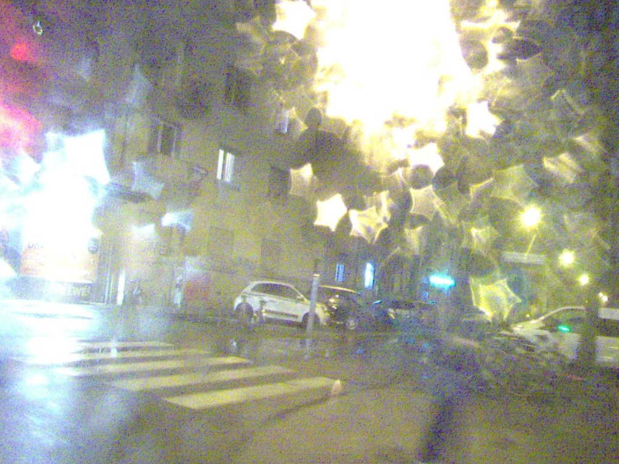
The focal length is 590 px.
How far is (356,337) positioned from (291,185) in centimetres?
966

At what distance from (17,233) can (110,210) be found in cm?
339

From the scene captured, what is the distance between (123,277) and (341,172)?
1572 cm

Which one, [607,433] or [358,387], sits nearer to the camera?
[607,433]

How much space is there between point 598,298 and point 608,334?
4.52 feet

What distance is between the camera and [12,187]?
17.4m

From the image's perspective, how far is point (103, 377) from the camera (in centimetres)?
2033

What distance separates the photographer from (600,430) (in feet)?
24.3

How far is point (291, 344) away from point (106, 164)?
8.55 m

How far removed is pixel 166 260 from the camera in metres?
22.9

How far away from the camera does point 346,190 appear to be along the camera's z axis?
1400 inches

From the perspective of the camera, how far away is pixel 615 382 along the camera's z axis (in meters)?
13.1

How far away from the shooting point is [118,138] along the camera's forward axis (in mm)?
20848

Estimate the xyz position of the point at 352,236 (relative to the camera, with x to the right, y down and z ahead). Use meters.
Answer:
(2.71, 0.31, 37.15)

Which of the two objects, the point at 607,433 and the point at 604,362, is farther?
the point at 604,362

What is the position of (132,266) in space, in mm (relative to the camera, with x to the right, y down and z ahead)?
(-6155, 1202, 20979)

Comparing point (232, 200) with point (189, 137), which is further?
point (232, 200)

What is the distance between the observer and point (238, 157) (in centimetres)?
2697

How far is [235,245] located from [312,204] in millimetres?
7530

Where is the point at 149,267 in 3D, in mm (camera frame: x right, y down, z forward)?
(-5921, 1297, 22232)

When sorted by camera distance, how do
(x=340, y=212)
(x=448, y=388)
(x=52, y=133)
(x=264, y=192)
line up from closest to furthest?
(x=448, y=388) < (x=52, y=133) < (x=264, y=192) < (x=340, y=212)

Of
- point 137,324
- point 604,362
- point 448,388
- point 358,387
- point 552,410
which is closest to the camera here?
point 448,388

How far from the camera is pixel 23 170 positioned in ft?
52.0
